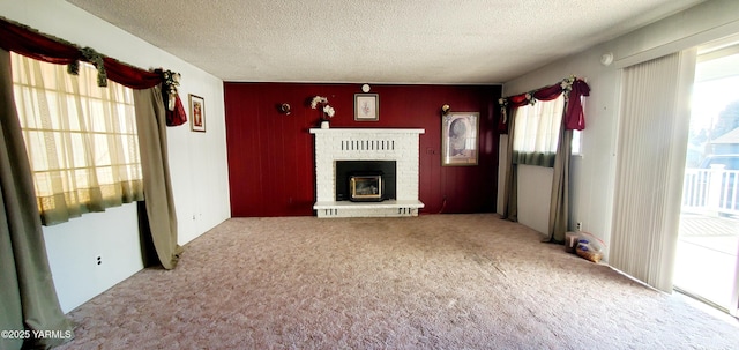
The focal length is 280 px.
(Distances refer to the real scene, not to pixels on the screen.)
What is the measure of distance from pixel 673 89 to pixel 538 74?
189 centimetres

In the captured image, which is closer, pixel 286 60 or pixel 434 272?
pixel 434 272

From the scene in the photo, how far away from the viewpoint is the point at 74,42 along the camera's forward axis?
7.23 ft

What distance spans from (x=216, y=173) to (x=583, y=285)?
4929mm

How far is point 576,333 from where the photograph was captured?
1.87m

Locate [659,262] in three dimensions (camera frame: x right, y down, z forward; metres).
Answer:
(2.51, 0.76, 2.41)

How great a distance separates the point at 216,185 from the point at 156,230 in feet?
5.68

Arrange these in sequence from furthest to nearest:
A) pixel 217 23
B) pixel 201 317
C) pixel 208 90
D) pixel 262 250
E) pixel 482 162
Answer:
pixel 482 162, pixel 208 90, pixel 262 250, pixel 217 23, pixel 201 317

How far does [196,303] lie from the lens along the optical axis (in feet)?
7.43

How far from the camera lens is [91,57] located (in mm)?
2193

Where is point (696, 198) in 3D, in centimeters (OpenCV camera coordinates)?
(357, 25, 305)

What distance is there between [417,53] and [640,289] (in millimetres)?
3166

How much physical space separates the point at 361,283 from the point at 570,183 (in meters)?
2.84

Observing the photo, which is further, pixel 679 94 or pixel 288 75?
pixel 288 75

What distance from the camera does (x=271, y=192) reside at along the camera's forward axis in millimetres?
5020

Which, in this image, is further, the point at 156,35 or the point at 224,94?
the point at 224,94

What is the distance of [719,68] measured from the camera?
7.38 feet

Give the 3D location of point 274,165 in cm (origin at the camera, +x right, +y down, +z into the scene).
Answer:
(-170, -16, 498)

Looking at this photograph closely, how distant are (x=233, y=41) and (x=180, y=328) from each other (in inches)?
104

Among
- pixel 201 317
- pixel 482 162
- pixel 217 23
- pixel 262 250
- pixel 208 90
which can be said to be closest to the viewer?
pixel 201 317

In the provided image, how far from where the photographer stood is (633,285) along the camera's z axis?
250 cm

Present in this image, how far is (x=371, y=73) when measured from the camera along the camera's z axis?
4320 mm

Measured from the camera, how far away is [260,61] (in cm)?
367
